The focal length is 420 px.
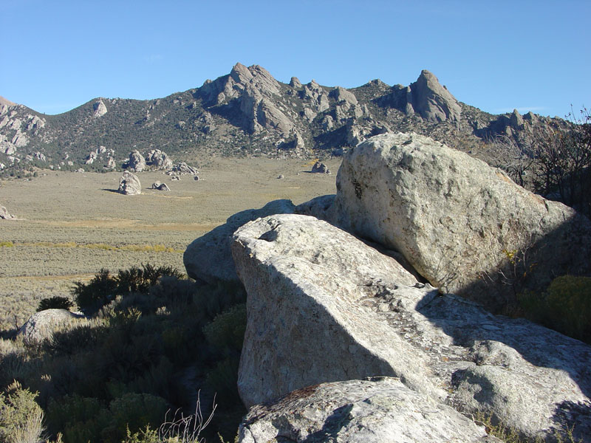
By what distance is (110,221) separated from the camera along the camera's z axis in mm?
50312

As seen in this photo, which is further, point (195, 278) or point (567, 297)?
point (195, 278)

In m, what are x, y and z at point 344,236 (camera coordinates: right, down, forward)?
(0.72, 0.22, 6.15)

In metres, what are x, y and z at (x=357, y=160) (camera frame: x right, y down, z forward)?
(1.00, -0.98, 6.71)

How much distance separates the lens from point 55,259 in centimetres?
2850

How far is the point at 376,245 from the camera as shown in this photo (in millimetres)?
6562

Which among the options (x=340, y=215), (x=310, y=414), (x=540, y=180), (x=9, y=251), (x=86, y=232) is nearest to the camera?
(x=310, y=414)

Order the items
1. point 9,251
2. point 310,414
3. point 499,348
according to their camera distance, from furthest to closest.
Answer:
point 9,251 > point 499,348 > point 310,414

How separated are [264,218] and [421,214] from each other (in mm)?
2359

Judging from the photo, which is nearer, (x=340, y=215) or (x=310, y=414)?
(x=310, y=414)

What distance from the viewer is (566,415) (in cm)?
334

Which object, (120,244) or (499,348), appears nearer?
(499,348)

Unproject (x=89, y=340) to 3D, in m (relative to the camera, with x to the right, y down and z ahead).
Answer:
(-3.81, 2.20, 7.73)

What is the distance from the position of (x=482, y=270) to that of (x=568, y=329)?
5.59 ft

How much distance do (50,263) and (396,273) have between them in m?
27.7

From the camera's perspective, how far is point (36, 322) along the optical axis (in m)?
8.98

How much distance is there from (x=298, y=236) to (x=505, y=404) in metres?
3.16

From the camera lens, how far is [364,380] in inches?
127

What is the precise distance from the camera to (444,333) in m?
4.47

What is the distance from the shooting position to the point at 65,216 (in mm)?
52188

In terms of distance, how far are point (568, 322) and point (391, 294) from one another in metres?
1.92

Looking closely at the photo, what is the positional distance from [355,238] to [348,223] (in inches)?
40.7

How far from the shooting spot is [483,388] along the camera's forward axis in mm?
3543
